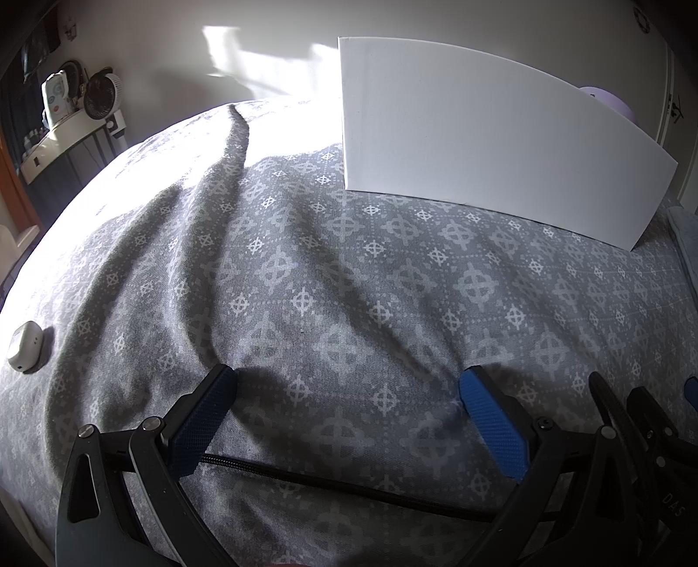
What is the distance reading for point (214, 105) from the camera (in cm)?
52.4

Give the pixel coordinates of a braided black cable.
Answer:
[349,487]

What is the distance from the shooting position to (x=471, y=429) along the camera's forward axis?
97 mm

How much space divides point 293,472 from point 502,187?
207 millimetres

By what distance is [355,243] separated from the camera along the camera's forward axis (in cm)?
15.2

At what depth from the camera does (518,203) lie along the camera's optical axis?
16.3 centimetres

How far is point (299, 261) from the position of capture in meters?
0.14

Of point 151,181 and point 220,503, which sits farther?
point 151,181

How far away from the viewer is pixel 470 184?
16.4 centimetres

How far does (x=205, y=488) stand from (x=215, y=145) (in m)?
0.29

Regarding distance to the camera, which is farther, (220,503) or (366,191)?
(366,191)

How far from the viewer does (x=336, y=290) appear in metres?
0.13

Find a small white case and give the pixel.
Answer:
[24, 347]

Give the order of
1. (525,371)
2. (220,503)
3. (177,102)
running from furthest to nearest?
(177,102) > (525,371) > (220,503)

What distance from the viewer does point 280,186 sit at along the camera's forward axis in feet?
0.61

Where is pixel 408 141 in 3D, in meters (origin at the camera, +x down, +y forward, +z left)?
(-0.101, 0.150, -0.039)

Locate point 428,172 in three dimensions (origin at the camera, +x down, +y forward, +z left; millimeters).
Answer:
(-85, 164, -54)

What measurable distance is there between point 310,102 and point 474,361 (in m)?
0.40

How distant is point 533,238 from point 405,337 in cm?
13.2
